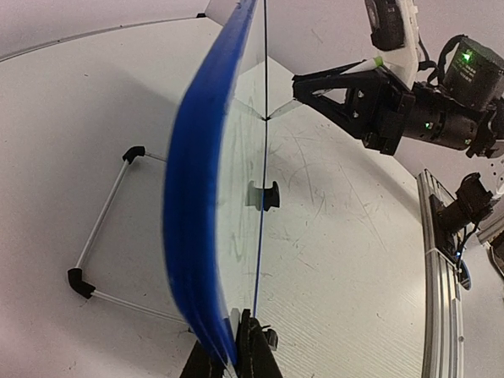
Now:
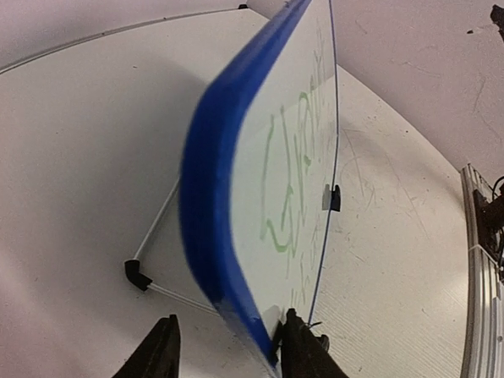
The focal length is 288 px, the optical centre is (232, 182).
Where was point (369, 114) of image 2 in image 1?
[323, 122]
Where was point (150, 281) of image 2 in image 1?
[94, 288]
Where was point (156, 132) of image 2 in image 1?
[103, 140]
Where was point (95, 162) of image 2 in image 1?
[41, 171]
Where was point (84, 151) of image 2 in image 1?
[32, 160]
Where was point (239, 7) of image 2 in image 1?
[197, 16]
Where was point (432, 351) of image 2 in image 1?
[389, 355]
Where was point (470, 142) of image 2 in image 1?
[426, 148]
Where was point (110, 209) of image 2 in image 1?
[55, 217]
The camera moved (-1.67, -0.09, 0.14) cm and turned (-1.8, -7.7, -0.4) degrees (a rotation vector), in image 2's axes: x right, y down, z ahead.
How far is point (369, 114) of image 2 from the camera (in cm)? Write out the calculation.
Match in image 1: (323, 122)
Lens distortion: too large to triangulate
Estimated depth ≈ 52.8 cm
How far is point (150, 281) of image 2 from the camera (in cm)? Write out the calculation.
Match in image 1: (94, 288)
Lens distortion: too large to triangulate
Estimated depth ≈ 20.1 cm
